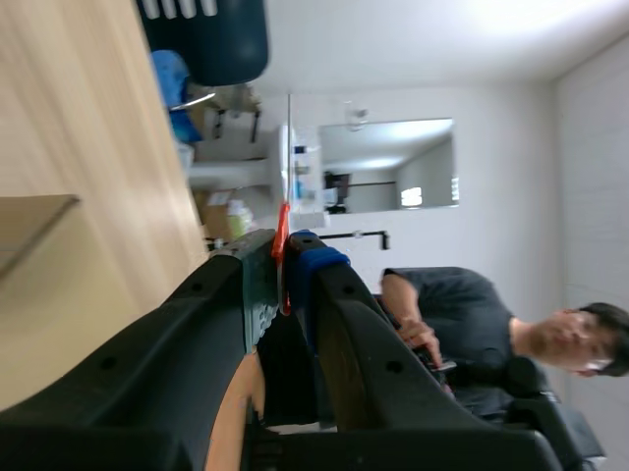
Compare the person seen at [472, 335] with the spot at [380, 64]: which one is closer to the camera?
the person seen at [472, 335]
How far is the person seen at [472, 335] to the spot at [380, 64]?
1869 millimeters
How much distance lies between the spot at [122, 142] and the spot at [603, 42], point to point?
2791 millimeters
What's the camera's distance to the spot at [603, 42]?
2211 millimeters
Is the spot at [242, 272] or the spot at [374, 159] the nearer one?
the spot at [242, 272]
